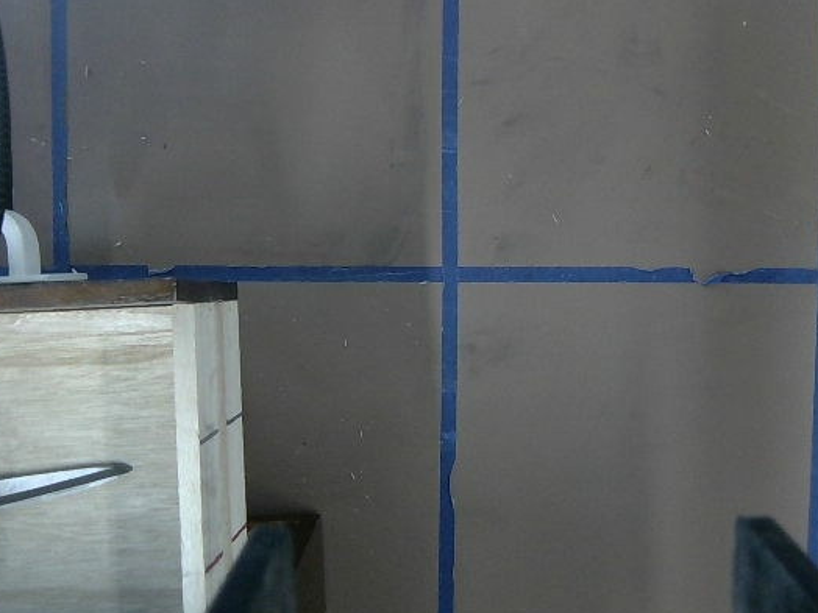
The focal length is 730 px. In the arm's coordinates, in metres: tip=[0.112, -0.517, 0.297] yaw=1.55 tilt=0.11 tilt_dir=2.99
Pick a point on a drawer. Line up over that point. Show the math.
Drawer: at (78, 382)
Spot straight below the gripper: (471, 370)
Error right in the image: about -0.188 m
Error up in the image: about 0.011 m
Image right, in the arm's axes = (cos(yaw), sin(yaw)) = (cos(1.55), sin(1.55)) = (0.021, 1.000)
Image up, in the arm's axes = (-sin(yaw), cos(yaw)) = (-1.000, 0.021)
Move = error right * image right + error up * image up = -0.188 * (0.021, 1.000) + 0.011 * (-1.000, 0.021) = (-0.015, -0.188) m
Goal = tip + move = (0.112, -0.517) + (-0.015, -0.188) = (0.097, -0.705) m
Distance to move = sqrt((-0.015)^2 + (-0.188)^2) = 0.189 m
Lined up before the move (within 0.02 m)? 0.189 >= 0.02, so no
